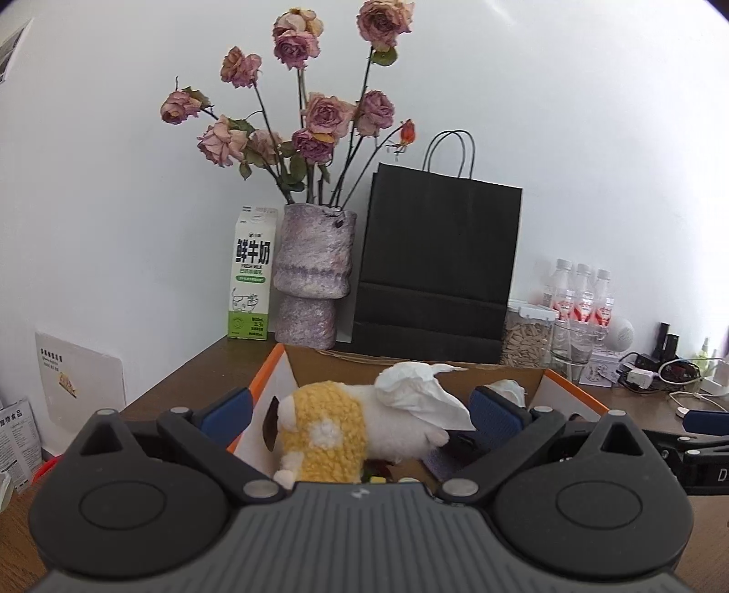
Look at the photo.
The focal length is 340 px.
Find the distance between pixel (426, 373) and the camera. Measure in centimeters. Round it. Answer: It's roughly 22cm from the lens.
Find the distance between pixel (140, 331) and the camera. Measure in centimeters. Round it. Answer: It's roughly 69cm from the lens.
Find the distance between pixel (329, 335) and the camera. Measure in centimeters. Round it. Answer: It's roughly 59cm from the lens.
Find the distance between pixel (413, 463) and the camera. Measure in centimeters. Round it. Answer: It's roughly 28cm from the lens.
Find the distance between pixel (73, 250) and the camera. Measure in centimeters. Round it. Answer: It's roughly 66cm from the lens.
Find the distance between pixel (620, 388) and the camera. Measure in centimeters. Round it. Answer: It's roughly 52cm from the lens.
